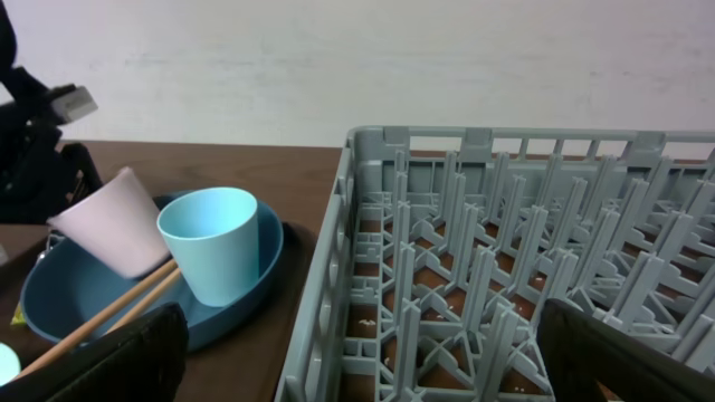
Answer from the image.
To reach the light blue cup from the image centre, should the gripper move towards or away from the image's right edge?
away from
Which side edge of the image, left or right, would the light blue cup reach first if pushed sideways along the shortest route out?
left
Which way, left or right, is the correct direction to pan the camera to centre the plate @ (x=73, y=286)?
left
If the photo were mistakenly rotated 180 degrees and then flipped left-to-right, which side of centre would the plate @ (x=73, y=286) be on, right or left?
left
